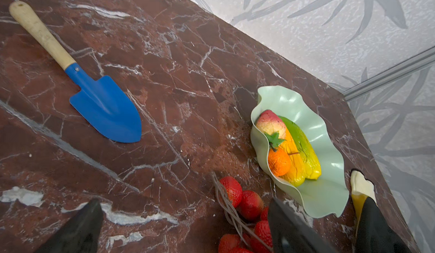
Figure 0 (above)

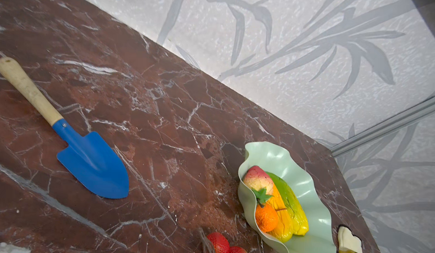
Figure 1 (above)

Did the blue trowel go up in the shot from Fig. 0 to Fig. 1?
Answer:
no
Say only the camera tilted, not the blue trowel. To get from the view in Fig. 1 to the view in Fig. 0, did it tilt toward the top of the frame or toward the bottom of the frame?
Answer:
toward the bottom of the frame
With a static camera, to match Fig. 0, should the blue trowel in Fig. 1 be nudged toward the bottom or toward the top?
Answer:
toward the top
